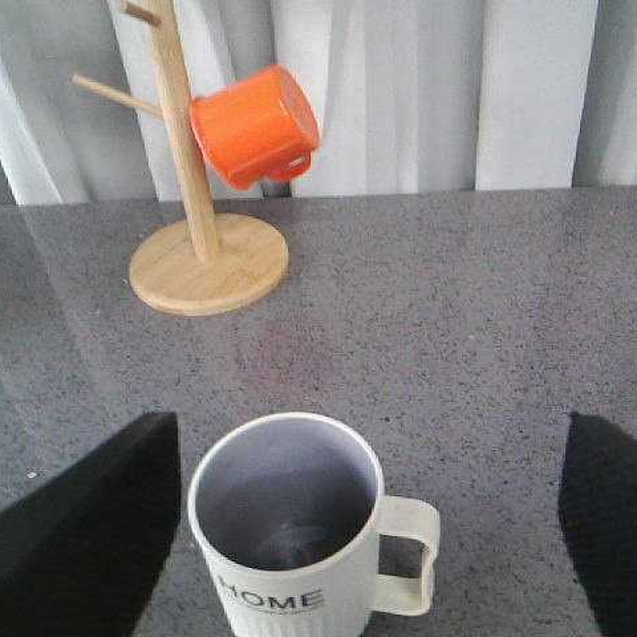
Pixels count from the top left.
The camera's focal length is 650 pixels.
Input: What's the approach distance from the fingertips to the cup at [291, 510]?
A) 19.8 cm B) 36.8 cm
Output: A
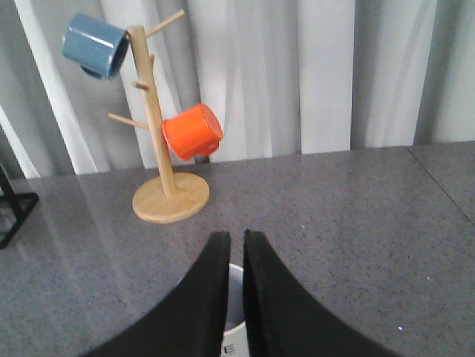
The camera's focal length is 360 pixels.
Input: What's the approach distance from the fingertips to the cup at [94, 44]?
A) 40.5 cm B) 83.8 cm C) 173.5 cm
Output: A
